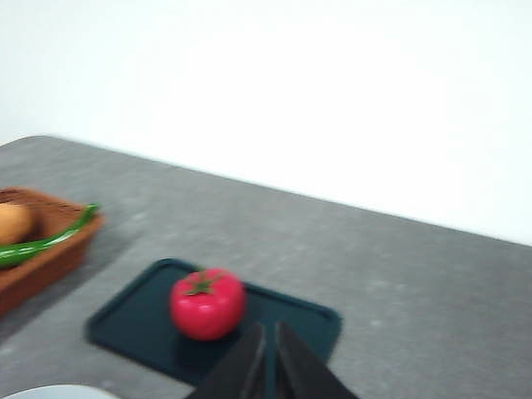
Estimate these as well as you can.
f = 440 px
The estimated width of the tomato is 0.079 metres.
